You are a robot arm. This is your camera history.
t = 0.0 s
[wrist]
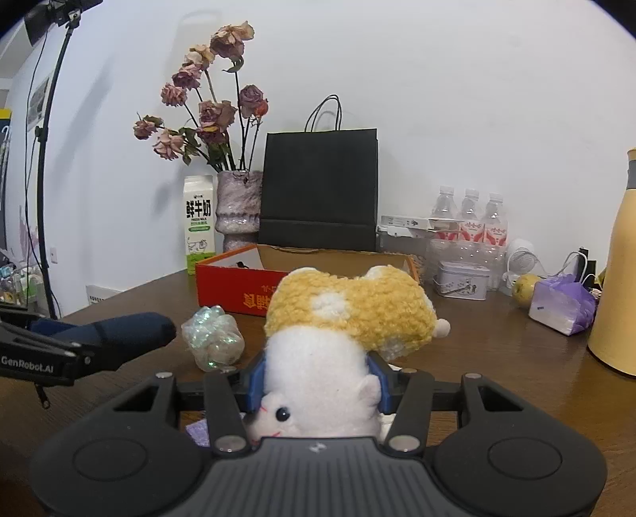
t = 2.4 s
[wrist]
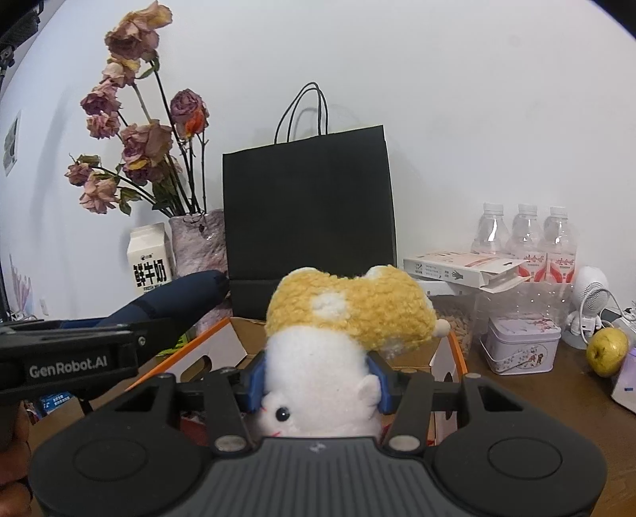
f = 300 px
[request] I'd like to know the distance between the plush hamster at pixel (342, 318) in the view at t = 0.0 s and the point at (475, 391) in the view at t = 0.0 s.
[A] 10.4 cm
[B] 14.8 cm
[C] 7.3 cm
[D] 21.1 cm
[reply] [C] 7.3 cm
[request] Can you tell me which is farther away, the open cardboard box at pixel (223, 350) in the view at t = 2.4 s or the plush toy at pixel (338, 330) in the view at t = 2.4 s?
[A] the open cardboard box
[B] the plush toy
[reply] [A] the open cardboard box
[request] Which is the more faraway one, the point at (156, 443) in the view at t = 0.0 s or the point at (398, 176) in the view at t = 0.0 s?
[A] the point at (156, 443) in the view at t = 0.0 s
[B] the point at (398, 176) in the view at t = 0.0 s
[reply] [B] the point at (398, 176) in the view at t = 0.0 s
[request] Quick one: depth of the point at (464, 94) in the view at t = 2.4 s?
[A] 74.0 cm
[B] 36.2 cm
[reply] [B] 36.2 cm
